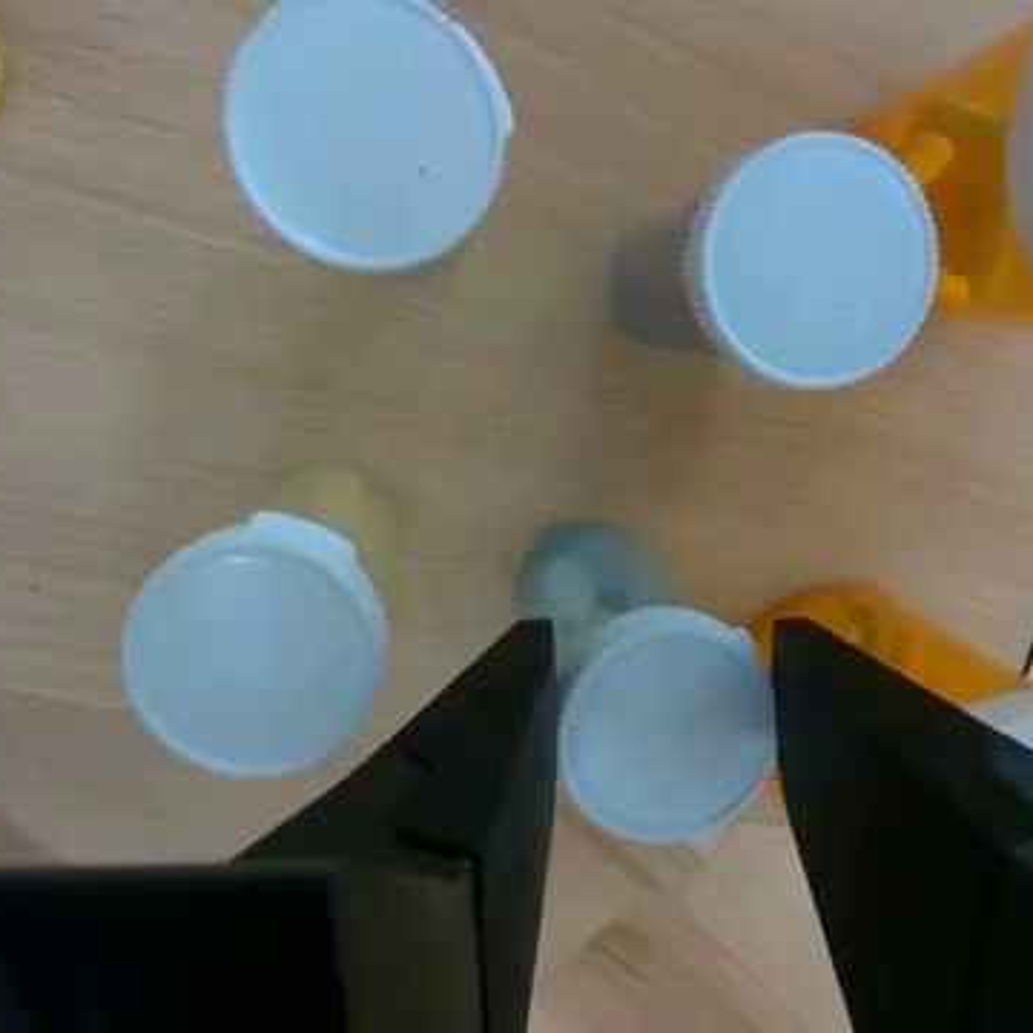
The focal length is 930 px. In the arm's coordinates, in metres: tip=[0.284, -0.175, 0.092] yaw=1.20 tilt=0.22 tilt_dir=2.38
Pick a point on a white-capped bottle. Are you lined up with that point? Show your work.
White-capped bottle: at (664, 727)
Where the gripper would land: (683, 668)
Error right in the picture ~ -0.002 m
Error up in the picture ~ -0.005 m
Picture right, in the arm's axes = (cos(yaw), sin(yaw)) = (cos(1.20), sin(1.20)) = (0.362, 0.932)
Picture up, in the arm's axes = (-sin(yaw), cos(yaw)) = (-0.932, 0.362)
Move = error right * picture right + error up * picture up = -0.002 * (0.362, 0.932) + (-0.005) * (-0.932, 0.362) = (0.004, -0.004) m
Goal = tip + move = (0.284, -0.175) + (0.004, -0.004) = (0.288, -0.179) m
Distance to move = sqrt(0.004**2 + (-0.004)**2) = 0.006 m
Lined up (within 0.02 m)? 0.006 < 0.02, so yes
